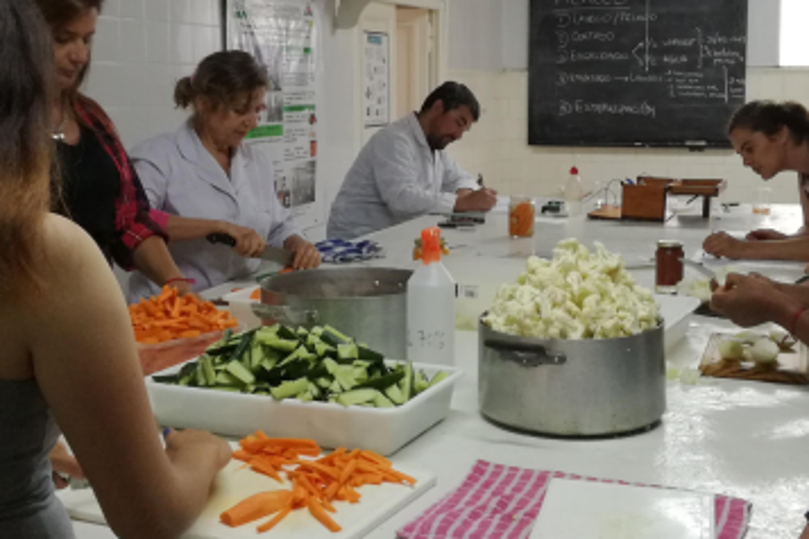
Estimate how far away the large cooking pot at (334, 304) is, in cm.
183.6
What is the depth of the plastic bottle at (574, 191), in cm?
463.3
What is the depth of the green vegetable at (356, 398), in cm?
150.9
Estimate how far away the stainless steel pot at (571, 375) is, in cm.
157.8
